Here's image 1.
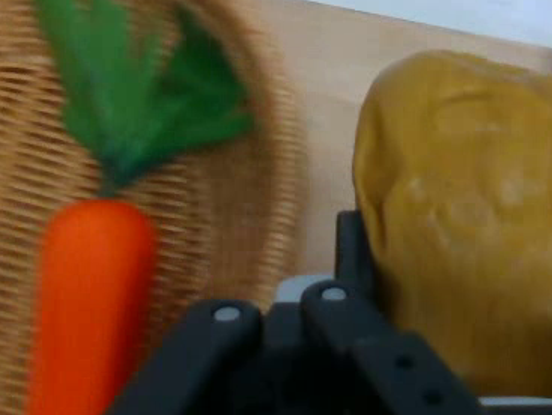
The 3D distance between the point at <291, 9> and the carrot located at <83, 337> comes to 18 cm.
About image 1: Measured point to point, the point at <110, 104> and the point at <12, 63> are 7 cm apart.
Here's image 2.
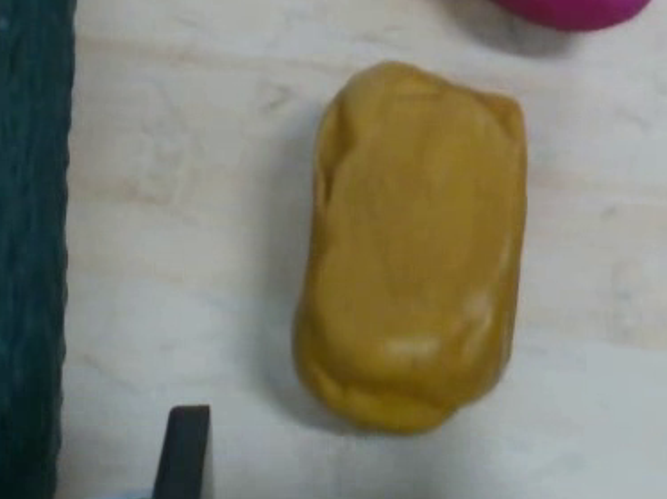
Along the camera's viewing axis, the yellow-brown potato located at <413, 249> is 25 cm out.
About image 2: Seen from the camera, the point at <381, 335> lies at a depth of 24 cm.
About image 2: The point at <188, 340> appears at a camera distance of 28 cm.
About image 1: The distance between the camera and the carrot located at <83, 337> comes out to 31 cm.
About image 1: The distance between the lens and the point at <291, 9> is 42 cm.
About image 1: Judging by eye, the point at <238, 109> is 36 cm from the camera.
